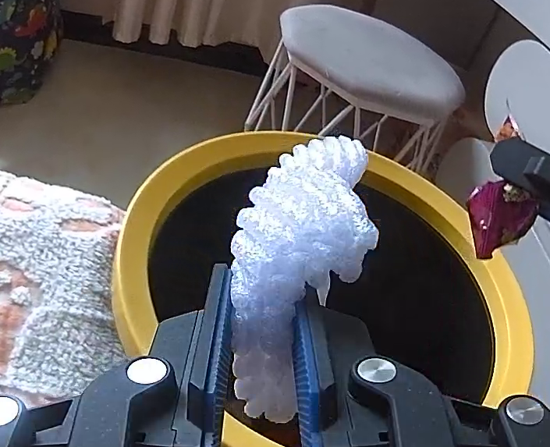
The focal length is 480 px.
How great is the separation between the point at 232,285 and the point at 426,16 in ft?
4.59

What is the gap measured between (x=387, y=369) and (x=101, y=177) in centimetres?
100.3

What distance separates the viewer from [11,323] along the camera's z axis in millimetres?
218

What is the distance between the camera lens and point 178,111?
1.22 meters

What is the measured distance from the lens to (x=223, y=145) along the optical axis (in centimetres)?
33.4

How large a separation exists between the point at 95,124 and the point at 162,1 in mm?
359

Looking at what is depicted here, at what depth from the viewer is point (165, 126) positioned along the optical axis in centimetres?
116.2

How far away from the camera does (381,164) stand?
374mm

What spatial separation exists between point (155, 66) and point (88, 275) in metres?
1.19

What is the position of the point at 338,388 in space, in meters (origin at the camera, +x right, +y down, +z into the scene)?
(0.011, 0.029, 0.080)

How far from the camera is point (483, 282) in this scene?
1.071 feet

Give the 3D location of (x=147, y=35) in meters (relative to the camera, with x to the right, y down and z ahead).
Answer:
(-0.354, -0.519, 1.231)

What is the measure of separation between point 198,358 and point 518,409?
0.185 feet

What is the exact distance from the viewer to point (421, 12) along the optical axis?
4.143 feet

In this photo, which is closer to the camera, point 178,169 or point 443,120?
point 178,169

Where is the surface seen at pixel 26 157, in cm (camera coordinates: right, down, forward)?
(-54.8, -13.4, 95.2)

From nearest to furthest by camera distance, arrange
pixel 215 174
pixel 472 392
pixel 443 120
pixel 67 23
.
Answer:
pixel 472 392, pixel 215 174, pixel 443 120, pixel 67 23

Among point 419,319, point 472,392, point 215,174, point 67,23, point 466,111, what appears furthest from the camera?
point 67,23

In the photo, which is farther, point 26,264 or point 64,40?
point 64,40

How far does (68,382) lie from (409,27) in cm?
137.9

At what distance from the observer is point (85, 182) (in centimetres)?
96.9

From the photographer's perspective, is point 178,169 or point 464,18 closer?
point 178,169

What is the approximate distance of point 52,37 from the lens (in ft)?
3.52
